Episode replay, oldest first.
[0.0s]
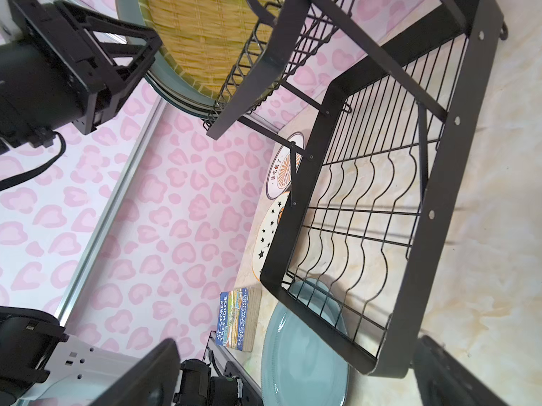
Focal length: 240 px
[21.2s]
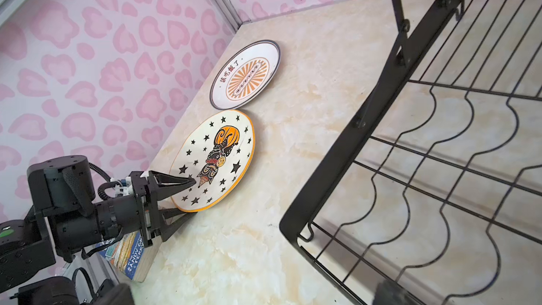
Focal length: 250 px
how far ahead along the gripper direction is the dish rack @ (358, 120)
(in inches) 8.3
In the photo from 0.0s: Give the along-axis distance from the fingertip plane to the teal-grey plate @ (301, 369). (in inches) 6.9
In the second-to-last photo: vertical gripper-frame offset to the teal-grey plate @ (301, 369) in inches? down by 11.4
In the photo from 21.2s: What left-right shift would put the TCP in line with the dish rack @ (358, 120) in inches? right by 5.1
